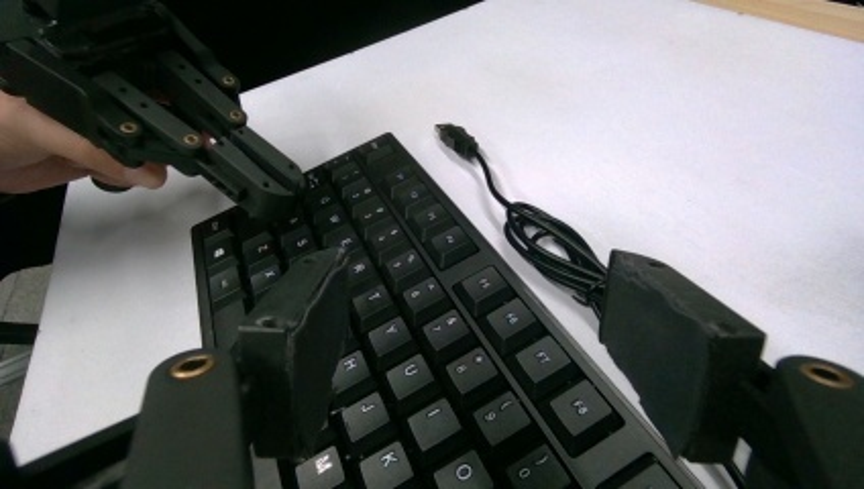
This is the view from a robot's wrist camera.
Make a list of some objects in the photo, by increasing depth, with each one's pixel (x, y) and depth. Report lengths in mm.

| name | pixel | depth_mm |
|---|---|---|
| black keyboard | [451, 373] | 150 |
| black USB cable | [526, 227] | 215 |

